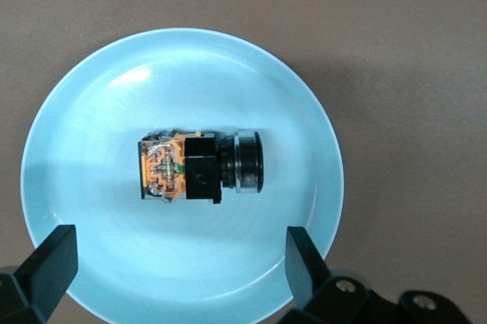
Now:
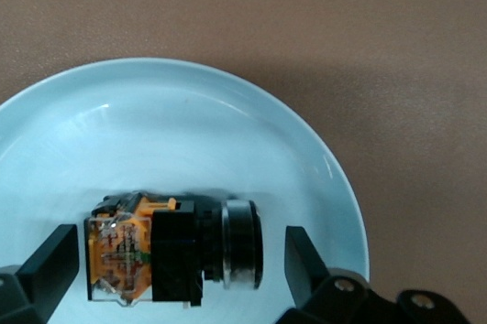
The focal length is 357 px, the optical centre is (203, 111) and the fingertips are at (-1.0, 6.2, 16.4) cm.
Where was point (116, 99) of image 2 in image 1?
[155, 61]
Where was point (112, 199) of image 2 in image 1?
[154, 132]
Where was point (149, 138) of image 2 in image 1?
[179, 89]
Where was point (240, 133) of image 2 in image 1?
[249, 85]
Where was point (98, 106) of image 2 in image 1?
[142, 66]
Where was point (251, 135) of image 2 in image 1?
[257, 86]
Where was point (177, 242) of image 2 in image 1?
[202, 157]
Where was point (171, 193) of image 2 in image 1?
[197, 129]
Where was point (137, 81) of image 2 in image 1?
[170, 47]
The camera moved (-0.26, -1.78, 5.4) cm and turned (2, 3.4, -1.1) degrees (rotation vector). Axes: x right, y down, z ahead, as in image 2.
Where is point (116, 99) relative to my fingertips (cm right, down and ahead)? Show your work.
Match in image 1: (155, 61)
Lens distortion: small
Without the rotation = (155, 61) rotated by (-2, -3.4, 1.1) degrees = (134, 72)
Parallax in y = 72 − 99 = -27 px
Pixels from centre = 72 − 111 = -39 px
Depth = (focal length × move down − pixels from centre × move ahead) ÷ parallax = (357 × (-1.78) − (-39) × 5.4) ÷ (-27) = (-635.46 − (-210.6)) ÷ (-27) = -424.86 ÷ (-27) = 15.7 cm
Right of the camera = (x − centre x) × depth ÷ focal length = (116 − 203) × 15.7 ÷ 357 = -3.8 cm
Down from the camera = (y − centre y) × depth ÷ focal length = (99 − 111) × 15.7 ÷ 357 = -0.5 cm
Offset = (right, down, depth) − fingertips = (-3.8, -0.5, 15.7) − (-1.0, 6.2, 16.4) = (-2.8, -6.7, -0.7) cm
Between the fingers? no
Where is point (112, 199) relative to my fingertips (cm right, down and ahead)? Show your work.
Match in image 1: (154, 132)
Lens distortion: small
Without the rotation = (154, 132) rotated by (-2, -3.4, 1.1) degrees = (132, 144)
Parallax in y = 144 − 199 = -55 px
Pixels from centre = 144 − 111 = 33 px
Depth = (focal length × move down − pixels from centre × move ahead) ÷ parallax = (357 × (-1.78) − 33 × 5.4) ÷ (-55) = (-635.46 − 178.2) ÷ (-55) = -813.66 ÷ (-55) = 14.8 cm
Right of the camera = (x − centre x) × depth ÷ focal length = (112 − 203) × 14.8 ÷ 357 = -3.8 cm
Down from the camera = (y − centre y) × depth ÷ focal length = (199 − 111) × 14.8 ÷ 357 = 3.6 cm
Offset = (right, down, depth) − fingertips = (-3.8, 3.6, 14.8) − (-1.0, 6.2, 16.4) = (-2.8, -2.6, -1.6) cm
Between the fingers? no
